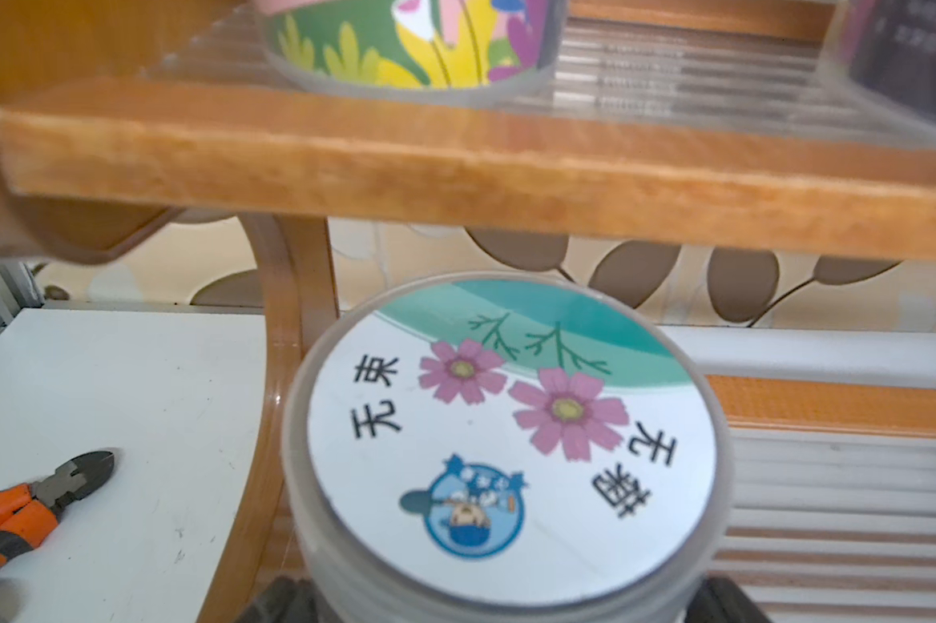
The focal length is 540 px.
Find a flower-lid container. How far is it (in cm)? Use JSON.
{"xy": [507, 444], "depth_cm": 8.3}
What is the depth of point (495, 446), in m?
0.08
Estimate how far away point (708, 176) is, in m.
0.06
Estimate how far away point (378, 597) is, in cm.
7.0
